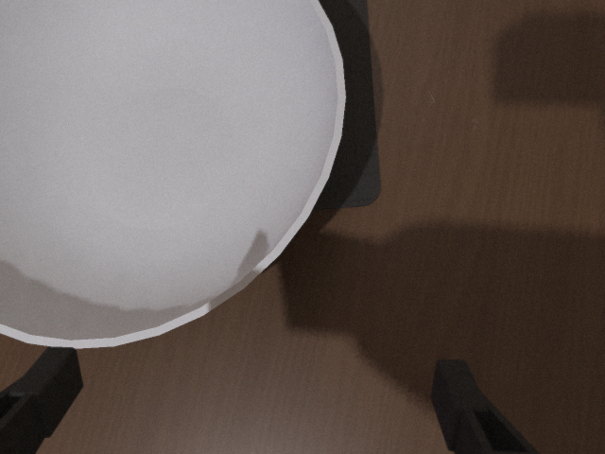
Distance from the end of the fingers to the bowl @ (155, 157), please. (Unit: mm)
160 mm.
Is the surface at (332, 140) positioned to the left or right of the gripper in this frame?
Right.
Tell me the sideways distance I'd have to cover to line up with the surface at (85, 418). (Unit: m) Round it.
0.09 m to the left.
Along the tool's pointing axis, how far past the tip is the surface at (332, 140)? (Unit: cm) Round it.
9 cm.
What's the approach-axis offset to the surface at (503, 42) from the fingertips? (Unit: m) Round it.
0.17 m.
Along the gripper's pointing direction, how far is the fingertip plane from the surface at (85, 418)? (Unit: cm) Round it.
7 cm.
